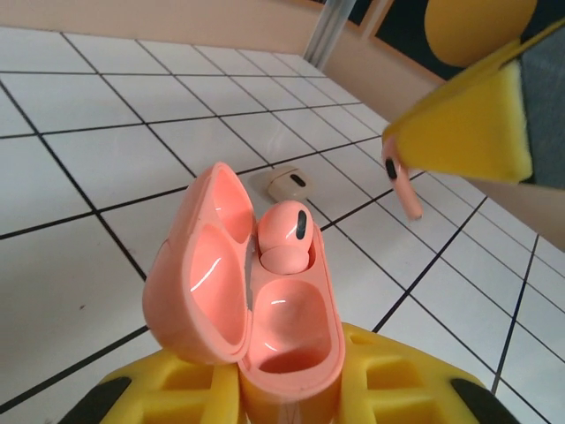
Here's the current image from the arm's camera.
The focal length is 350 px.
Q1. quick q: the point at (33, 285) under 100 mm from the cam? Yes or no?
A1. No.

Q2. From this vantage point, how far off is the point at (377, 218)? I need it in millimetres.
A2. 413

Q3. How much depth separates the point at (342, 288) from the point at (493, 308)? I need it in millimetres.
A3. 70

Q4. i need the depth for the point at (312, 23)
I need it in millimetres.
A4. 758

Q5. Which lies at a shorter distance from the camera: the point at (154, 347) or the point at (55, 193)?
A5. point at (154, 347)

